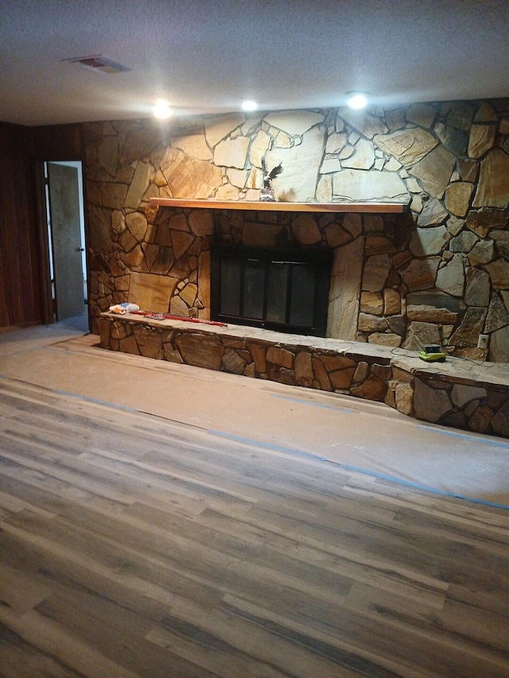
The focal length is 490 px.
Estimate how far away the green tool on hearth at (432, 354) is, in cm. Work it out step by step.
Edges: (419, 354), (446, 354)
True span ≈ 19.3 cm
Span in the image = 446 − 419 = 27 px
Distance from the camera = focal length × true span / span in the image = 490 × 19.3 / 27 = 350.3 cm
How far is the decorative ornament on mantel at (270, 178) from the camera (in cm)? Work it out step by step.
Edges: (263, 157), (260, 201)
True span ≈ 37.2 cm
Span in the image = √((263 − 260)² + (201 − 157)²) = 44 px
Distance from the camera = focal length × true span / span in the image = 490 × 37.2 / 44 = 414.3 cm
